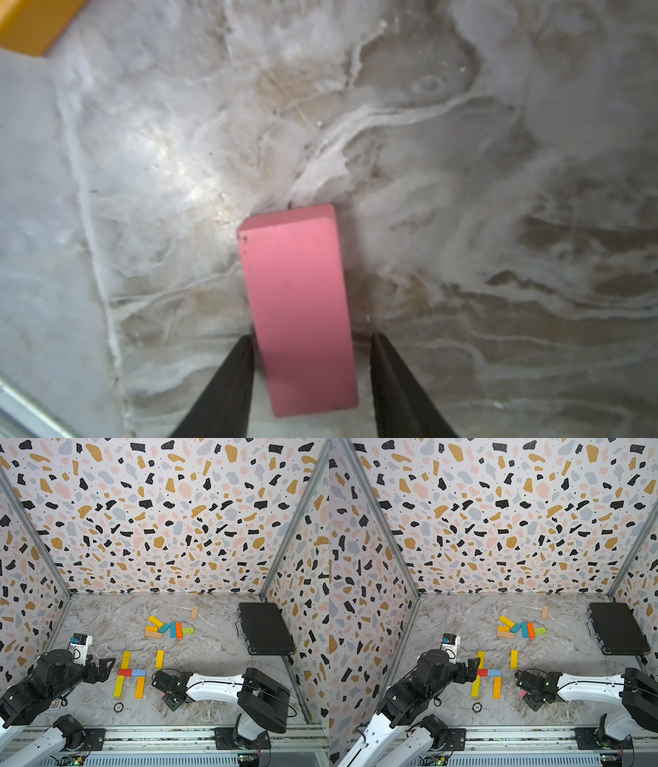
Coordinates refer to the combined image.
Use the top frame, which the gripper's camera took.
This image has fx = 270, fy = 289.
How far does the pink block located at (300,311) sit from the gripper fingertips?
25 millimetres.
